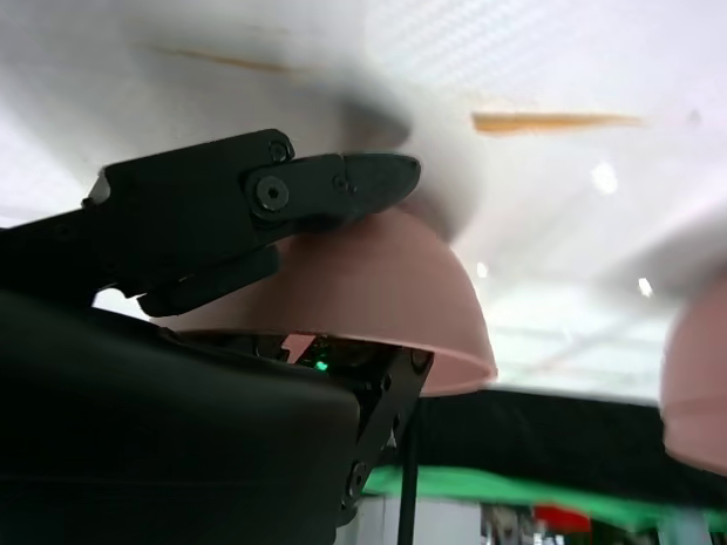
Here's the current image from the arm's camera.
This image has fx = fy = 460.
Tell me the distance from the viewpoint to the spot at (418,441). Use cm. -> around 78.3 cm
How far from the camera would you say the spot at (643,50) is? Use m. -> around 0.117 m
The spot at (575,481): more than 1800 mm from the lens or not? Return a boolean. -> false
